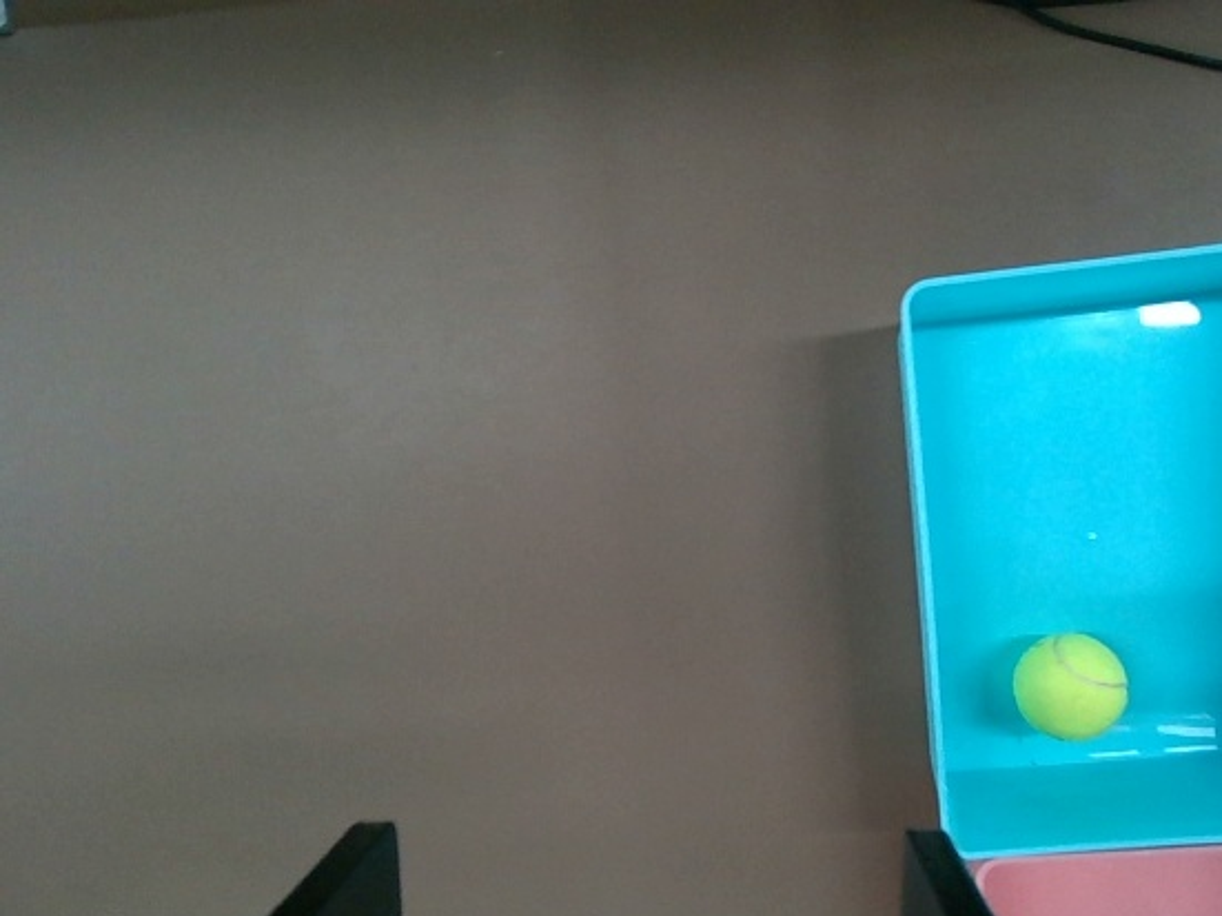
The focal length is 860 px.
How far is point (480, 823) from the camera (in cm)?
61.2
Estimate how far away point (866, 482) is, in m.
0.561
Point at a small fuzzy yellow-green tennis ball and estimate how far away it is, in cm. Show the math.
Location: (1072, 682)
Endpoints: (1014, 687), (1127, 687)
Size in the image = 1127 - 1014 = 113 px
Real size ≈ 6.6 cm
Depth = focal length × real size / size in the image = 860 × 6.6 / 113 = 50.2 cm
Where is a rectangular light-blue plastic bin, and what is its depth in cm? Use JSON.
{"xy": [1149, 433], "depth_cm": 54.2}
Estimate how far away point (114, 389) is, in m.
0.600
